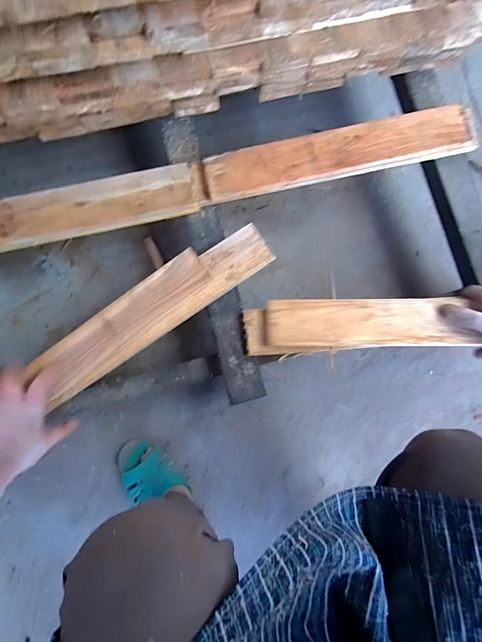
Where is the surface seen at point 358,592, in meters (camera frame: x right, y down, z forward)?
(0.110, 0.255, 0.307)

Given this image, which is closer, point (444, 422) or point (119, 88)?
point (119, 88)

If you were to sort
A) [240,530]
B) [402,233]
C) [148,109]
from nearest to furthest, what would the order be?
[148,109] < [240,530] < [402,233]

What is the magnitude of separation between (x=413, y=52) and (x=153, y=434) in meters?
0.765

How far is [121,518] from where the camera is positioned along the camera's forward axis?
0.817 ft

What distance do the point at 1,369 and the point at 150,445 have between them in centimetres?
27.3

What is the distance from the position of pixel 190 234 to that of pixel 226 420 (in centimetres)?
35.2

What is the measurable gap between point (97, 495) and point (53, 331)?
0.319 m

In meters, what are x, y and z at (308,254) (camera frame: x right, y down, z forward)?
(0.143, -0.140, 0.694)

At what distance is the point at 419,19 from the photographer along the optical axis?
1.598ft

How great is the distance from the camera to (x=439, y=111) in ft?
1.871

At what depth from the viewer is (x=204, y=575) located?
221 millimetres

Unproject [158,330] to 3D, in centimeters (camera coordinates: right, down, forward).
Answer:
(-13.0, 1.4, 51.2)

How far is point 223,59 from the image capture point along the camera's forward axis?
45.5 cm

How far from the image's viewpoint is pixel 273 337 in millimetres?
500

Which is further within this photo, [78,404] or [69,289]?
[69,289]

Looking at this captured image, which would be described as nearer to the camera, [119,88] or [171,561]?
[171,561]

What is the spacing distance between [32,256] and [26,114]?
0.276 metres

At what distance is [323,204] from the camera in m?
0.705

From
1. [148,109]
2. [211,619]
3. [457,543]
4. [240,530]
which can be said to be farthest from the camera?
[240,530]

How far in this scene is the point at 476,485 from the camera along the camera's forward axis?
1.044 ft

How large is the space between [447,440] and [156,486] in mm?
462

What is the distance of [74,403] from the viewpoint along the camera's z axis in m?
0.539
